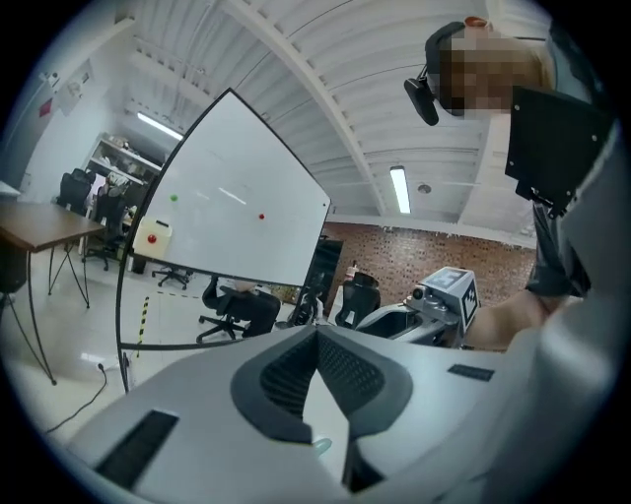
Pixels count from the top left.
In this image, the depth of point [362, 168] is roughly 2.60 meters.
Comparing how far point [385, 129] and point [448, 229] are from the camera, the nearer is point [385, 129].
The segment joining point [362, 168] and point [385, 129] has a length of 0.85 meters.
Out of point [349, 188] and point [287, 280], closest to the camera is point [287, 280].
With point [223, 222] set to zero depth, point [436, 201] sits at 2.26 meters.
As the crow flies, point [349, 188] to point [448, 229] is 2.83 meters.
